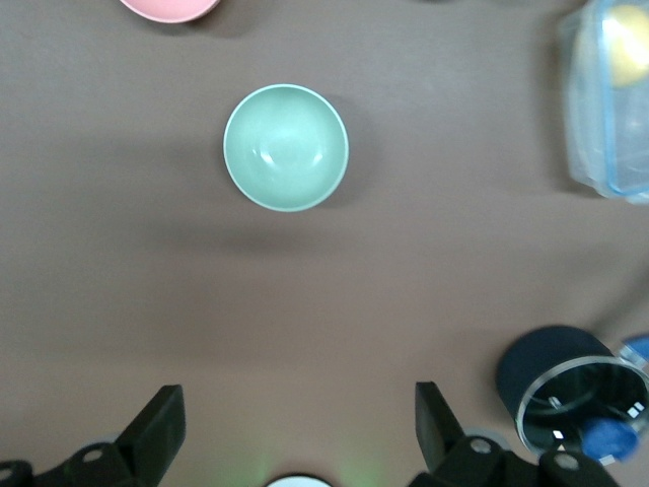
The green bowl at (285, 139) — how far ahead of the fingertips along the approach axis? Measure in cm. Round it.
31

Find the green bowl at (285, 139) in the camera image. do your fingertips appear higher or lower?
lower

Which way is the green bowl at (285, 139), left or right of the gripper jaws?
left

